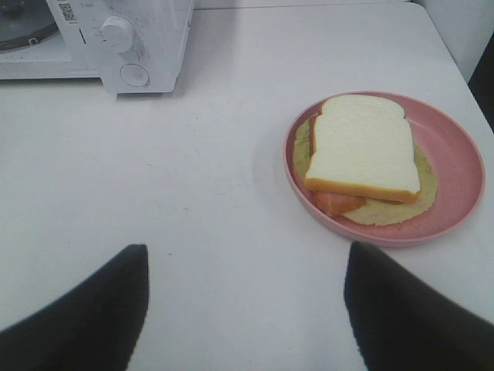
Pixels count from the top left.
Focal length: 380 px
Input: left or right of the gripper, the knob at <117, 31>?
Output: left
Input: left or right of the gripper, the pink plate at <451, 152>?
Output: right
Input: left or right of the gripper, the sandwich at <363, 168>?
Output: right
Input: left or right of the gripper, the microwave at <127, 42>?
Output: left
Input: Forward distance along the gripper's pointing direction, fingertips to the microwave at <127, 42> in inches?
Output: roughly 14.6 inches
